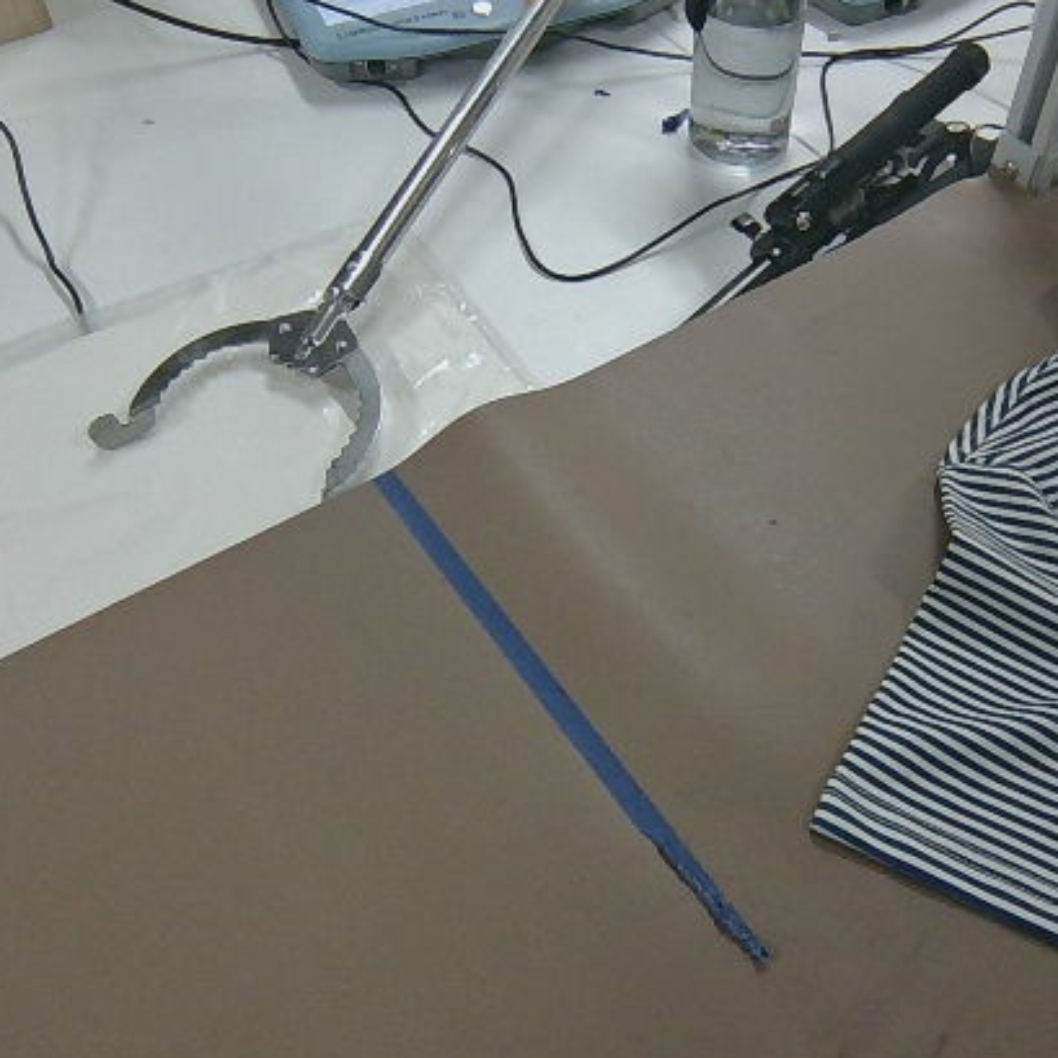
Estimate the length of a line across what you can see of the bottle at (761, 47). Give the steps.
True size ≈ 6.8 cm
Endpoints: (695, 39), (800, 52)
Size in pixels = √((800 - 695)² + (52 - 39)²) = 106 px
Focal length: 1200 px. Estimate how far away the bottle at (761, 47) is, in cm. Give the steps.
Distance = focal length · true size / size in pixels = 1200 · 6.8 / 106 = 77.0 cm
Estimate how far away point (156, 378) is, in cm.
66.9
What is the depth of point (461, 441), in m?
0.522
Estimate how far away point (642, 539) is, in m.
0.497
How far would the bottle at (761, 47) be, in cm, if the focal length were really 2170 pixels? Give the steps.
Distance = focal length · true size / size in pixels = 2170 · 6.8 / 106 = 139.2 cm
